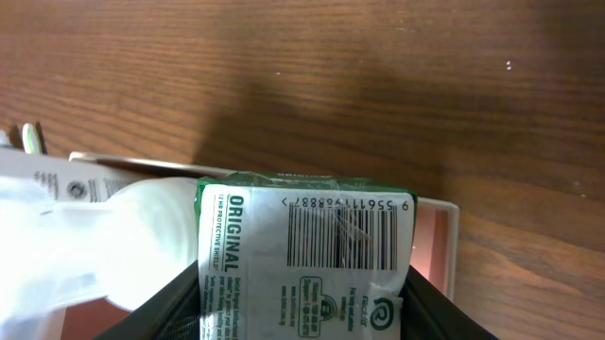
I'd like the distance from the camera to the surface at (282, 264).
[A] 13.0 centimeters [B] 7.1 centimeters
[B]
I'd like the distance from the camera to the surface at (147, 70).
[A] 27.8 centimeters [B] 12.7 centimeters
[A]
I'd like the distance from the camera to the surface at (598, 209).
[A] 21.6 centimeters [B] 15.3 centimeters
[B]
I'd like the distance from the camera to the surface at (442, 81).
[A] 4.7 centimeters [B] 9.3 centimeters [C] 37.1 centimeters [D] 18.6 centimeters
[D]
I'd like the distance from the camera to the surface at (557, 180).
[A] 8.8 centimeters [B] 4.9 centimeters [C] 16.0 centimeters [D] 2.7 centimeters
[C]
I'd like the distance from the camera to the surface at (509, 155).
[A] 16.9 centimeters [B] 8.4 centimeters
[A]
